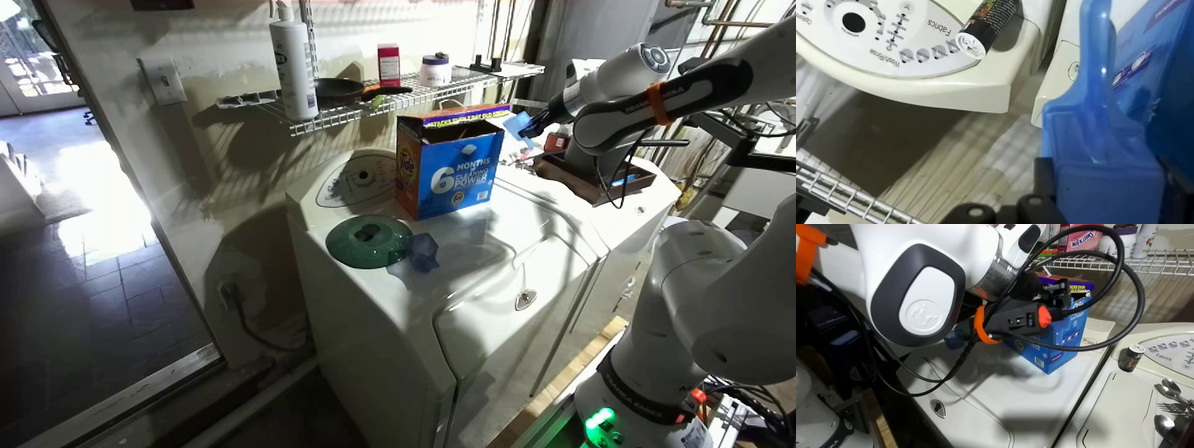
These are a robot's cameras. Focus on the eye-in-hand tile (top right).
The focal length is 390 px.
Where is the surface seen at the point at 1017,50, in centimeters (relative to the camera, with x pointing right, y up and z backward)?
(3.0, 8.0, -51.6)

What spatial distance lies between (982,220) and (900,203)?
70.8 cm

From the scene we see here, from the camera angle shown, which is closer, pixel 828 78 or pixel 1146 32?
pixel 1146 32

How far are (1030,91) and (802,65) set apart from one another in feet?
1.791

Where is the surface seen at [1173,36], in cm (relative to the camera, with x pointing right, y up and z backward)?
(12.7, 5.3, -26.8)

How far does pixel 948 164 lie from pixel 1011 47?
0.374 meters

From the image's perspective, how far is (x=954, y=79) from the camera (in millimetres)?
536

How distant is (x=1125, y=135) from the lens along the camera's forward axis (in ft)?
0.577

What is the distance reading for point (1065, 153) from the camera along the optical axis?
169mm

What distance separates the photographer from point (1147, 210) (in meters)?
0.156

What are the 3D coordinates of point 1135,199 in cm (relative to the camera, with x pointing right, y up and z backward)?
(5.8, -3.6, -15.6)

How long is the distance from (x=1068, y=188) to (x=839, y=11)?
19.83 inches

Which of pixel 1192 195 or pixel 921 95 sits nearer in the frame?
pixel 1192 195

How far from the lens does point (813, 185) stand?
0.491 metres

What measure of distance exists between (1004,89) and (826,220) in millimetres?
489

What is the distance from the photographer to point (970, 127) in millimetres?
853

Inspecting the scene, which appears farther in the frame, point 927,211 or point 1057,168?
point 927,211

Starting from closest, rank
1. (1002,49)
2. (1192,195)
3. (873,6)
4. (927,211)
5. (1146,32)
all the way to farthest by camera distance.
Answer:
(1192,195) < (1146,32) < (1002,49) < (873,6) < (927,211)

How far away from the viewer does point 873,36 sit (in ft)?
1.829

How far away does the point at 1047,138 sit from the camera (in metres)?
0.183

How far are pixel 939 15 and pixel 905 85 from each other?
0.345ft

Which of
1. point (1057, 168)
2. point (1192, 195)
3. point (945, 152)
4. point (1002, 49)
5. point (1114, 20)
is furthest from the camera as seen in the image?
point (945, 152)

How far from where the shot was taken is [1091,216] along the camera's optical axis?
0.159 m
